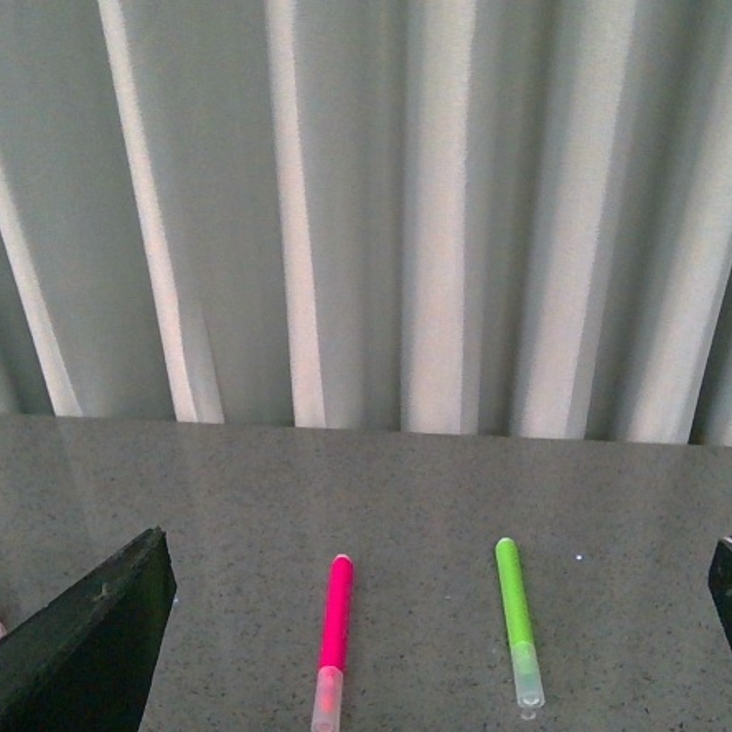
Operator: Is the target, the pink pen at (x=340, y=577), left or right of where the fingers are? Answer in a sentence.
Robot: To line up with the pink pen, the gripper must shift left.
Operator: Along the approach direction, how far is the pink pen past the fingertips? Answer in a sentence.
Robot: In the gripper's forward direction, the gap from the tips to the pink pen measures 10.0 in.
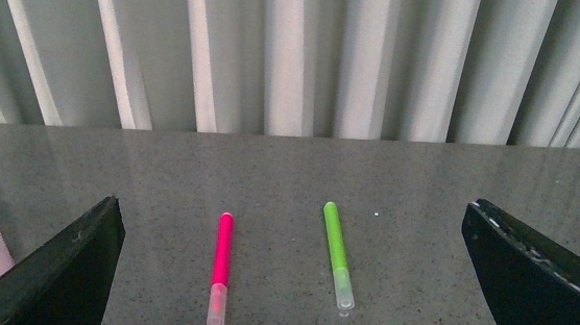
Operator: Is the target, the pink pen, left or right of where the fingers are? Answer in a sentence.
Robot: To line up with the pink pen, the gripper must shift left.
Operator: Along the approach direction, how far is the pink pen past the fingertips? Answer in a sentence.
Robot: In the gripper's forward direction, the gap from the tips to the pink pen measures 9.2 in.
